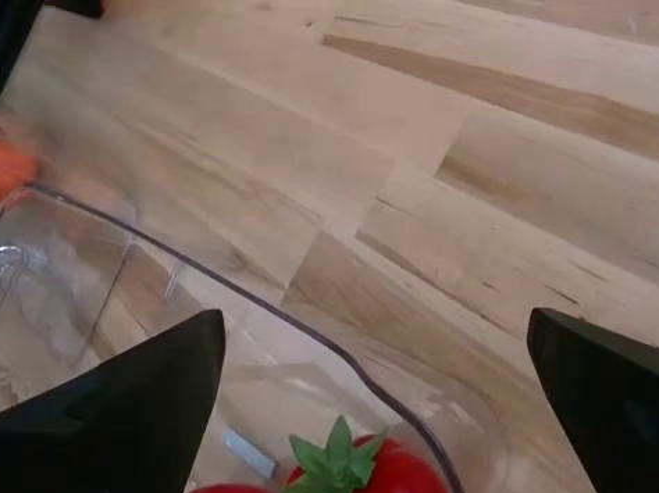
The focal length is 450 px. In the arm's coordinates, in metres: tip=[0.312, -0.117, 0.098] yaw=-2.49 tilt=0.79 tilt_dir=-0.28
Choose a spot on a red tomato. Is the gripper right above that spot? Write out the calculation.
Red tomato: at (406, 479)
Going straight down, the gripper lands at: (492, 344)
Error right in the image: about -0.025 m
Error up in the image: about -0.050 m
Image right, in the arm's axes = (cos(yaw), sin(yaw)) = (cos(-2.49), sin(-2.49)) = (-0.795, -0.606)
Image up, in the arm's axes = (-sin(yaw), cos(yaw)) = (0.606, -0.795)
Move = error right * image right + error up * image up = -0.025 * (-0.795, -0.606) + (-0.050) * (0.606, -0.795) = (-0.010, 0.055) m
New position = tip + move = (0.312, -0.117) + (-0.010, 0.055) = (0.302, -0.062) m
Distance to move = sqrt((-0.010)^2 + 0.055^2) = 0.056 m
Lined up (within 0.02 m)? 0.056 >= 0.02, so no
